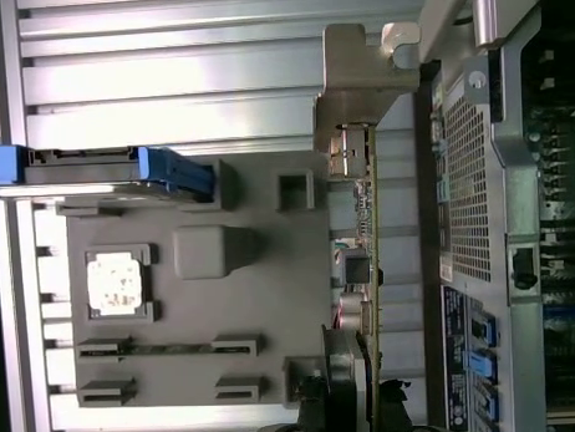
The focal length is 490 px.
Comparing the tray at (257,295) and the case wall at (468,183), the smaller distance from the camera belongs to the case wall.
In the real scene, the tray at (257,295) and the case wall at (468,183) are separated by 195 mm, point to point.
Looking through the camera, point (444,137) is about 348 mm away.
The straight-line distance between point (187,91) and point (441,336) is 289 mm.
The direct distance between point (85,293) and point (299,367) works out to 187 mm.
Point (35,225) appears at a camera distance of 432 mm.
